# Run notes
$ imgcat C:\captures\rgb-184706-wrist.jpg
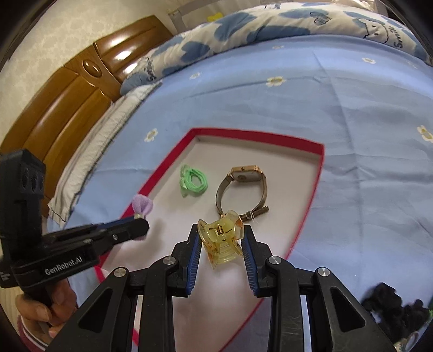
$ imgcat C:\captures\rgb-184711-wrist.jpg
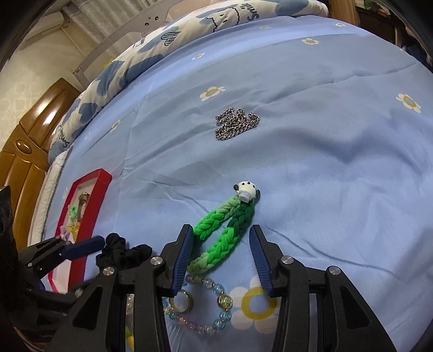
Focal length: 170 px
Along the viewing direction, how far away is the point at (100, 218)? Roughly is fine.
0.22 m
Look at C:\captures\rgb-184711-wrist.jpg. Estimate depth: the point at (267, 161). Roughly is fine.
0.15 m
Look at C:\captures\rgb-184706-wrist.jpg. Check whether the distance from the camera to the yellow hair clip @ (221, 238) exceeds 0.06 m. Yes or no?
yes
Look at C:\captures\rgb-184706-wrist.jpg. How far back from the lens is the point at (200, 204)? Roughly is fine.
0.20 m
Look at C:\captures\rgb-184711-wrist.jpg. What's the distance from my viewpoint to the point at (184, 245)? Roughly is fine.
0.09 m
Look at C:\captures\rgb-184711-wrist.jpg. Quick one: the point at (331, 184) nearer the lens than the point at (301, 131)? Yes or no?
yes
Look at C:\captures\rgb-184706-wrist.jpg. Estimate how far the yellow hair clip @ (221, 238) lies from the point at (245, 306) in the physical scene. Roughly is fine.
0.07 m
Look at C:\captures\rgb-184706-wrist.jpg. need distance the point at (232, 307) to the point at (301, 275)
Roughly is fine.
0.09 m
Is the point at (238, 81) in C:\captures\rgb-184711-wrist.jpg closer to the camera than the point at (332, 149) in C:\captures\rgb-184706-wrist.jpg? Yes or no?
no
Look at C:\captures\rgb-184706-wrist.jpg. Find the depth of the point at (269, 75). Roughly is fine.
0.31 m
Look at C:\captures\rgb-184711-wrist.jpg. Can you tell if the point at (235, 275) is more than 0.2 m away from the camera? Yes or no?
no
